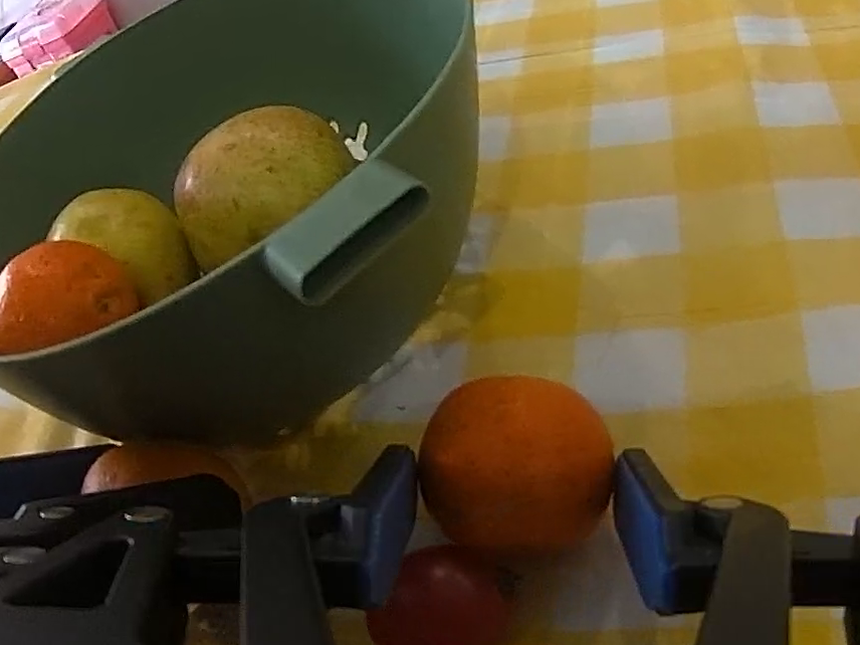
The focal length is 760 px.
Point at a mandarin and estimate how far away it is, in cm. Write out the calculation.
Pixel: (514, 462)
Edges: (515, 376), (515, 557)
Size in the image = 557 - 376 = 181 px
Physical size: about 3.5 cm
Distance = focal length * physical size / size in the image = 760 * 3.5 / 181 = 14.7 cm
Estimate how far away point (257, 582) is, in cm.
7.6
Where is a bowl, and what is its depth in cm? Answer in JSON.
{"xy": [358, 36], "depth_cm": 26.7}
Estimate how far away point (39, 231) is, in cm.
24.3
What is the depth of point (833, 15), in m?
0.294
